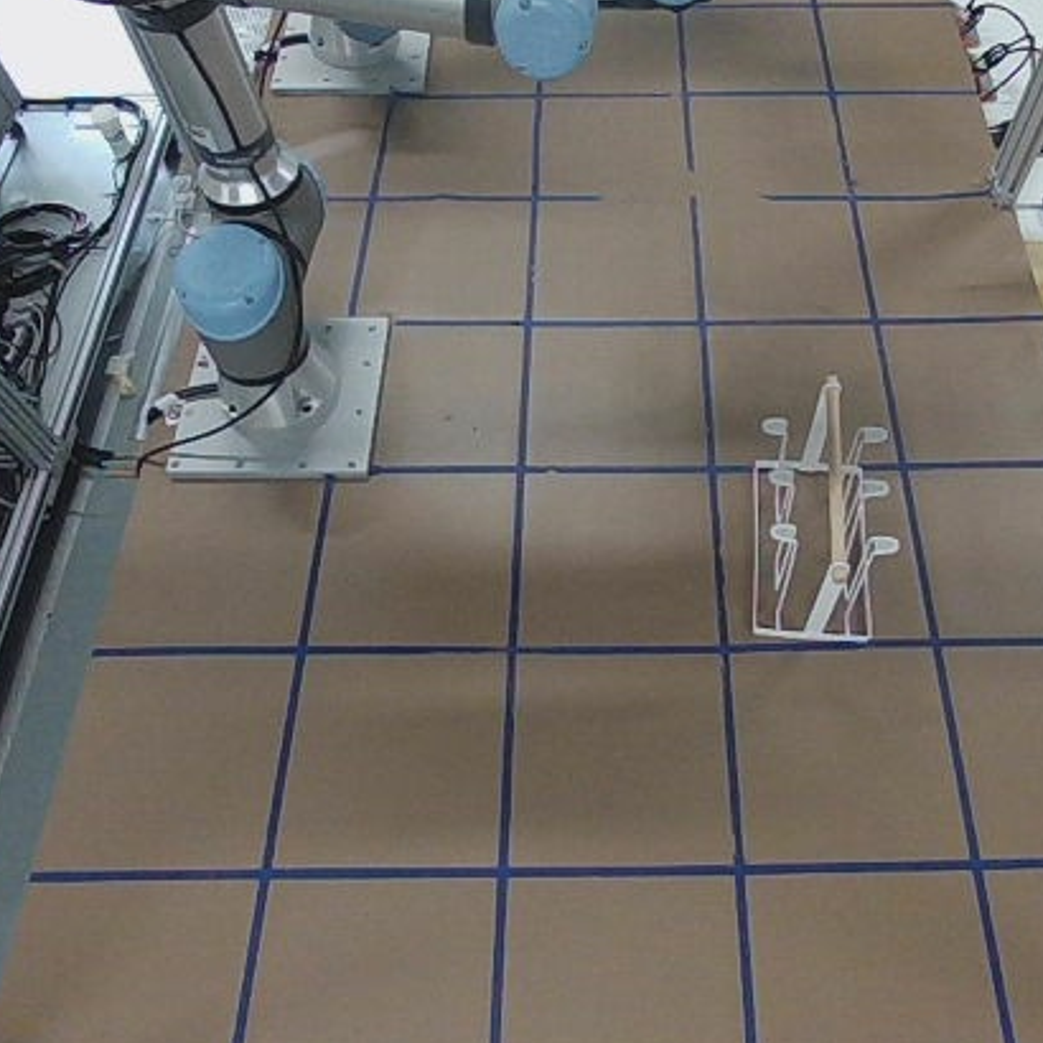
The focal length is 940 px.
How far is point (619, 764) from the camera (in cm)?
99.9
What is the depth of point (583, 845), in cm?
95.6
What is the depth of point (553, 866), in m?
0.947
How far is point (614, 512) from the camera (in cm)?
114.9
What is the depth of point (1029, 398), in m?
1.227
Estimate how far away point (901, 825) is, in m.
0.963
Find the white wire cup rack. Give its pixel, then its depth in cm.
(810, 543), 111.9 cm
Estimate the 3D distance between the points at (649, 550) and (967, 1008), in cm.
56.5
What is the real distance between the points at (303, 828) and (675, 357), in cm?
73.4
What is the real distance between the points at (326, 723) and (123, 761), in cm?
21.5
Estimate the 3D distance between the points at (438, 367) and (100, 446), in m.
1.300
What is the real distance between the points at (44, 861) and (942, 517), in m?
1.052
